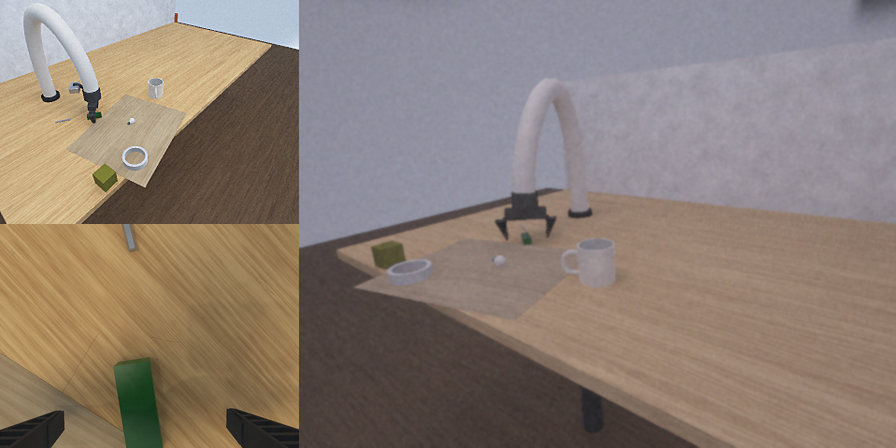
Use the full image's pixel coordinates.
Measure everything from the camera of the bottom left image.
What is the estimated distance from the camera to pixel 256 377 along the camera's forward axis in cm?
14.6

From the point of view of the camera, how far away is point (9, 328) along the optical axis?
0.485 feet

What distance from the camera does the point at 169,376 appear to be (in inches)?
5.79

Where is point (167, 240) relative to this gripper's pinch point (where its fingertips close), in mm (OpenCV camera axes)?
(15, -121, 7)

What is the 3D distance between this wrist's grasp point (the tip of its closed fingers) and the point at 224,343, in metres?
0.074

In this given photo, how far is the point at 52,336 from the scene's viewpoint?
147mm

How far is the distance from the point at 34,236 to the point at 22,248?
12 mm

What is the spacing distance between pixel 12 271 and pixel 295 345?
0.204 meters

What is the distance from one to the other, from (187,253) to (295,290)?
0.079 meters

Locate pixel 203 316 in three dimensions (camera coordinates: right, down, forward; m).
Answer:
(0.038, -0.014, 0.146)

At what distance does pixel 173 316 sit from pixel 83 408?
0.092 m

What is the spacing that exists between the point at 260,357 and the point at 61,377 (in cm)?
14.1

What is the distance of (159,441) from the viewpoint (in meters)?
0.129

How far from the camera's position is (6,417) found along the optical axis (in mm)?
149

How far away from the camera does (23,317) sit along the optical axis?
0.147m

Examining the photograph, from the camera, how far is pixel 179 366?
147 millimetres

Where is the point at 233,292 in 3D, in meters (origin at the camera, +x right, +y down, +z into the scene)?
(0.058, -0.030, 0.145)

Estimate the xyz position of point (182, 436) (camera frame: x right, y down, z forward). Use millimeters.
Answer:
(23, 72, 148)

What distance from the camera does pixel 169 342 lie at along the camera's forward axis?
0.480 ft

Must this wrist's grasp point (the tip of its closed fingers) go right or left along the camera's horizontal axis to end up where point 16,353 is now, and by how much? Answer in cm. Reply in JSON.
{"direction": "left", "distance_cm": 9.2}

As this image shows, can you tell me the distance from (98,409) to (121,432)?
0.024 m
